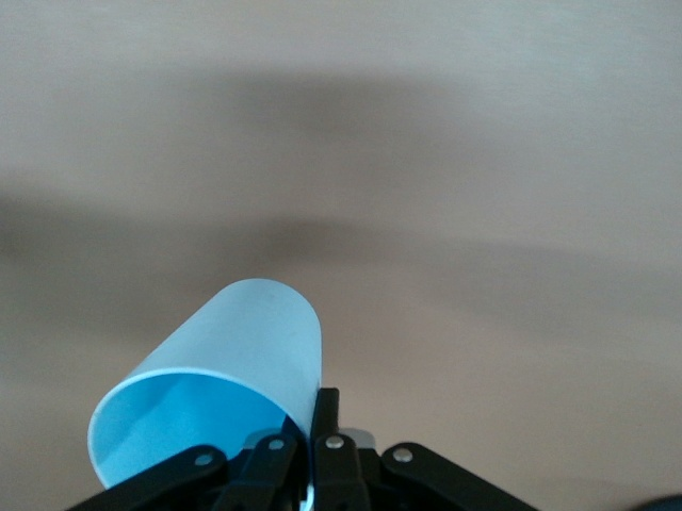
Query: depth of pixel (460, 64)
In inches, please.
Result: 10.0
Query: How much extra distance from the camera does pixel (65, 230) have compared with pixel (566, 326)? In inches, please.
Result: 2.0
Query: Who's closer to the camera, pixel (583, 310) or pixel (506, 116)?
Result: pixel (506, 116)
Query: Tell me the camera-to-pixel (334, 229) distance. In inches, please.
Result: 12.5
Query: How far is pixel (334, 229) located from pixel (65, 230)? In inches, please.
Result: 9.7
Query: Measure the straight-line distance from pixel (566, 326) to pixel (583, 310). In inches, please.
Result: 0.7
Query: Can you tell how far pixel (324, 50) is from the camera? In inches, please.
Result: 10.5
